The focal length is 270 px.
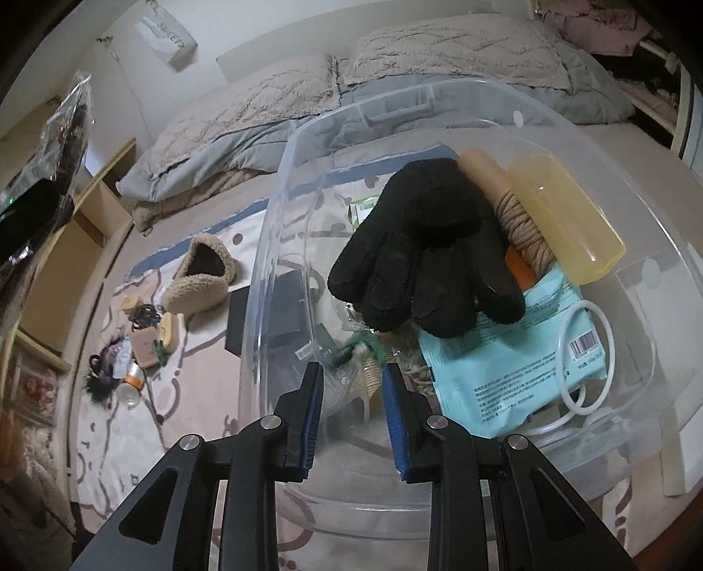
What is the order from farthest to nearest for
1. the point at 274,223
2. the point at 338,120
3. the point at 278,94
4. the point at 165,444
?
the point at 278,94 → the point at 165,444 → the point at 338,120 → the point at 274,223

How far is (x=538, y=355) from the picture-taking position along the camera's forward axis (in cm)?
15.1

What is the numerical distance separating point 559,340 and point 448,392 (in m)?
0.09

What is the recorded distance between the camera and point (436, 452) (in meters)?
0.07

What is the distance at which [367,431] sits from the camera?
0.27 metres

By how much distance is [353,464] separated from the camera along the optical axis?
25.5cm

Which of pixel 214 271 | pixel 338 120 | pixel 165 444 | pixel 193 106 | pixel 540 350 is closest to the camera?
pixel 540 350

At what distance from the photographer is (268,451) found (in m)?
0.07

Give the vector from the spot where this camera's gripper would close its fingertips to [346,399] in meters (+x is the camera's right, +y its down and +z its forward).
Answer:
(-0.008, 0.055, 0.126)

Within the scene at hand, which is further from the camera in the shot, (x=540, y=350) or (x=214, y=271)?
(x=214, y=271)

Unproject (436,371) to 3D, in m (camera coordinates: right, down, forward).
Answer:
(0.053, 0.043, 0.167)

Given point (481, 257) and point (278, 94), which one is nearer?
point (481, 257)

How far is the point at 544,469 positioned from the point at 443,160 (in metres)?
0.35

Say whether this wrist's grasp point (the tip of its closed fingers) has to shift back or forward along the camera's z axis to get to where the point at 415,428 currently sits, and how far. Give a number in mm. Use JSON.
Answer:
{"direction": "back", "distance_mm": 52}

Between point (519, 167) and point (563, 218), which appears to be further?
point (519, 167)

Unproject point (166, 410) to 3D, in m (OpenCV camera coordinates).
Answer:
(-0.316, 0.178, 0.355)

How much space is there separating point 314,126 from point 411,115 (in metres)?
0.12

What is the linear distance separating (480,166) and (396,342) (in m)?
0.23

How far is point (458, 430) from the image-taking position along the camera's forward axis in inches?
2.90

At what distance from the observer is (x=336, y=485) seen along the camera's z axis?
24.5 cm

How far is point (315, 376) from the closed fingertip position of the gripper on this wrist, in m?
0.03

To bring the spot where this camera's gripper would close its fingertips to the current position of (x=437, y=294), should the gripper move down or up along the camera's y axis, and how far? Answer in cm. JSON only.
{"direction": "up", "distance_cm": 4.3}

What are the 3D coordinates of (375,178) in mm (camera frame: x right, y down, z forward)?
(38, -228, 452)

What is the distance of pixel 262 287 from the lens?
0.520 feet

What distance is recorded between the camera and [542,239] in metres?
0.19

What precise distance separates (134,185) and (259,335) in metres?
0.91

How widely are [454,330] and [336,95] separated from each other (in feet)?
2.30
